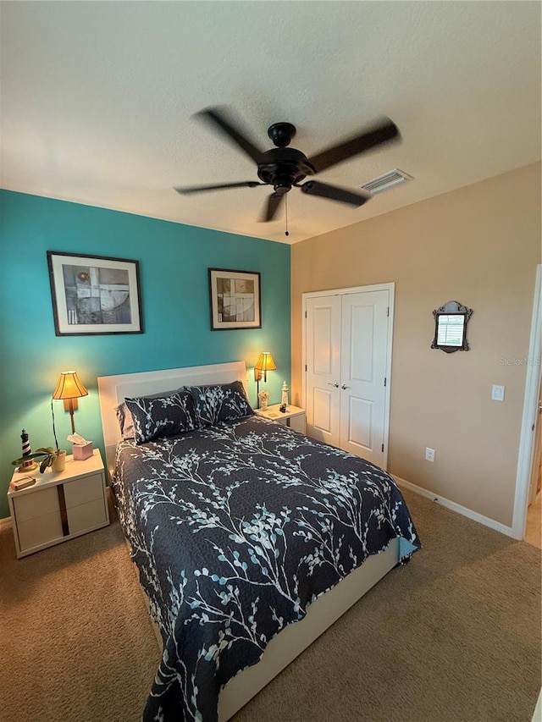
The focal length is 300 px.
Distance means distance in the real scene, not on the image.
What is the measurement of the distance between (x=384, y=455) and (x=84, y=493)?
2791mm

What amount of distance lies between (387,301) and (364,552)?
2217mm

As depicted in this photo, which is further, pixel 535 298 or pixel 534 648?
pixel 535 298

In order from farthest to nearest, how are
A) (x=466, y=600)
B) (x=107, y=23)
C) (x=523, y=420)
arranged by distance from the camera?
(x=523, y=420)
(x=466, y=600)
(x=107, y=23)

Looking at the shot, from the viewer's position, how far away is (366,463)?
83.7 inches

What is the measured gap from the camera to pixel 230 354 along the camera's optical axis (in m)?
3.66

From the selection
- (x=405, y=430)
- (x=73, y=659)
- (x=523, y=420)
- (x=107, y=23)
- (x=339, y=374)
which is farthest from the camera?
(x=339, y=374)

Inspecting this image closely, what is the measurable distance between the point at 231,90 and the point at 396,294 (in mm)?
2175

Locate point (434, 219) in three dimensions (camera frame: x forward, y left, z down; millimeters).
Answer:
(2621, -1408, -1222)

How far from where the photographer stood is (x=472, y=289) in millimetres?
2430

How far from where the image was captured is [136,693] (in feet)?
4.55

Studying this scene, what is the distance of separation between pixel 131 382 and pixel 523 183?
3.53 meters

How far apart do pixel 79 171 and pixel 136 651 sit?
2954mm

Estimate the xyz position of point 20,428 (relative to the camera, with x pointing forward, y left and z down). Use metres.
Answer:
(2.51, 2.07, 0.56)

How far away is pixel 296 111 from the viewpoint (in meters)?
1.56

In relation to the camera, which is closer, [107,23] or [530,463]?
[107,23]

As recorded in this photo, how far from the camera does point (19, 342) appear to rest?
2457 mm

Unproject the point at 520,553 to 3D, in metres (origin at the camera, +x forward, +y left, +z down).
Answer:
(2.19, -1.80, 1.39)

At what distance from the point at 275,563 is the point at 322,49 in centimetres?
221

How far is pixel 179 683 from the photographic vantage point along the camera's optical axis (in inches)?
46.3

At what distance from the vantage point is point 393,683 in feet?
4.68

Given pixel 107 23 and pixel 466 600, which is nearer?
pixel 107 23

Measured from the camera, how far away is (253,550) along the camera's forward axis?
1.40 meters
